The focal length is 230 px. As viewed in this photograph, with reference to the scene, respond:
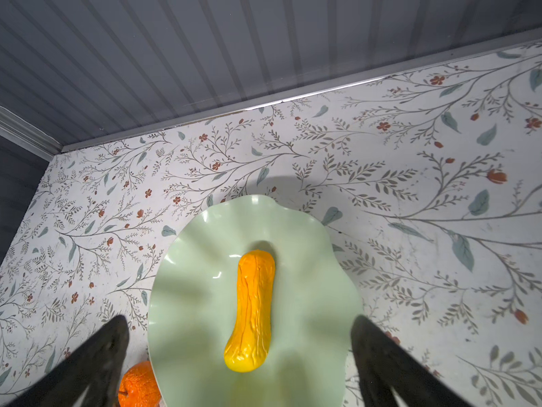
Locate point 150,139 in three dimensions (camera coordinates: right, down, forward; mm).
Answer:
(-267, -132, 468)

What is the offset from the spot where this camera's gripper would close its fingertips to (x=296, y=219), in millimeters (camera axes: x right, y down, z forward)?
(40, -32, 160)

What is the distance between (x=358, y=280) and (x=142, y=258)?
0.32 m

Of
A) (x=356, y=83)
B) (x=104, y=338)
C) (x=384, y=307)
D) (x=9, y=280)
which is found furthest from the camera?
(x=9, y=280)

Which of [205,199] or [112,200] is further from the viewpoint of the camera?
[112,200]

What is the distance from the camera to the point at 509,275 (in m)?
0.25

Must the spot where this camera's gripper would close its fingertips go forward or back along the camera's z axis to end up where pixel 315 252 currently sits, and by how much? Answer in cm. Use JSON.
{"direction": "forward", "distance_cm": 14.2}

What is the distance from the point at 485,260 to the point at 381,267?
0.296 feet

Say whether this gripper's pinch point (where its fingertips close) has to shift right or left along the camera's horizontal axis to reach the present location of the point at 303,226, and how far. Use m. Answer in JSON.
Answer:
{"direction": "right", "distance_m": 0.046}

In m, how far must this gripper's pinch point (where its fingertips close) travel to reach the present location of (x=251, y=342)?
0.16

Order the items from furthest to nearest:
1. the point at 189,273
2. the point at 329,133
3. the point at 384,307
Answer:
the point at 329,133, the point at 189,273, the point at 384,307

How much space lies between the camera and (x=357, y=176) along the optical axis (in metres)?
0.32

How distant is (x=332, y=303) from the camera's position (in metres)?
0.22

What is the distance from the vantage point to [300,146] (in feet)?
1.19

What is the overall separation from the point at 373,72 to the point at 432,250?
275 mm

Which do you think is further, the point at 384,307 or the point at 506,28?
the point at 506,28

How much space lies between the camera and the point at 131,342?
12.17 inches

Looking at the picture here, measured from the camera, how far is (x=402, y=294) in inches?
10.25

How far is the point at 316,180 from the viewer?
333 mm

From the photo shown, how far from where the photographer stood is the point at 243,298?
253 millimetres

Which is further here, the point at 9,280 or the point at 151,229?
the point at 9,280

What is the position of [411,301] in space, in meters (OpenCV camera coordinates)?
(0.140, 0.093, 0.257)

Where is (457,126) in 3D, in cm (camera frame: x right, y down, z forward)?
(22.6, -8.9, 31.3)

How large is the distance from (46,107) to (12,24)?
0.659ft

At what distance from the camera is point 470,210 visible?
0.28 meters

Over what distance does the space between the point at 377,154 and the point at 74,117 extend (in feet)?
2.20

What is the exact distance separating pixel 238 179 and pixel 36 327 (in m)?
0.44
